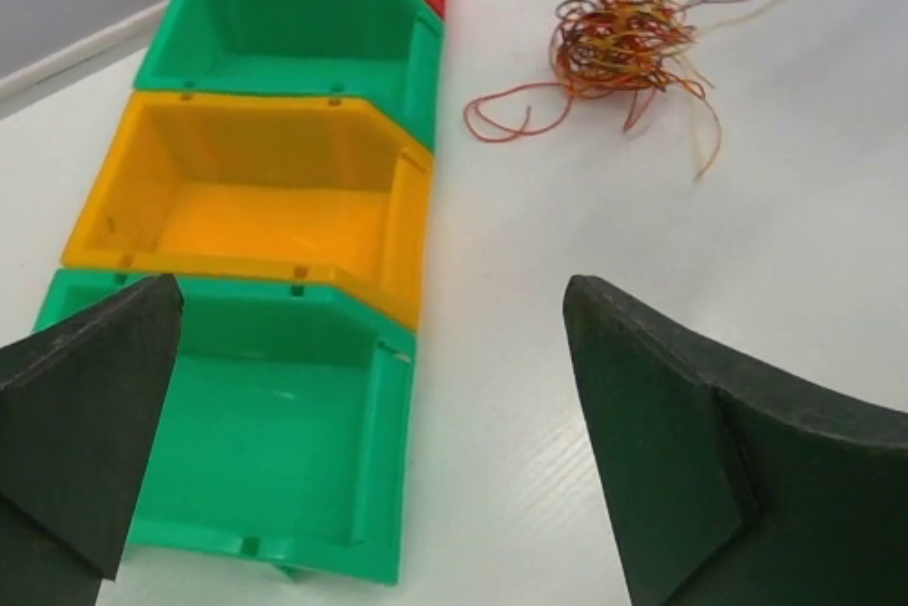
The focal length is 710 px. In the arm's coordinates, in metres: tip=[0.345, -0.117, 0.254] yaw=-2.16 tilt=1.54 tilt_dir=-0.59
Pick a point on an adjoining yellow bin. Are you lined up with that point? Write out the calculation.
Adjoining yellow bin: pixel (292, 190)
Spot straight below the gripper: (422, 544)
Gap right in the image ≈ -0.079 m
Gap up in the image ≈ 0.213 m
Image right, in the arm's axes = (cos(yaw), sin(yaw)) = (cos(-2.16), sin(-2.16)) = (-0.556, -0.831)
Image up, in the arm's axes = (-sin(yaw), cos(yaw)) = (0.831, -0.556)
Move = gap right × image right + gap up × image up = -0.079 × (-0.556, -0.831) + 0.213 × (0.831, -0.556) = (0.221, -0.053) m
New position = tip + move = (0.345, -0.117) + (0.221, -0.053) = (0.566, -0.170) m
Length of the move = √(0.221² + (-0.053)²) = 0.227 m
Lined up (within 0.02 m)? 0.227 ≥ 0.02, so no
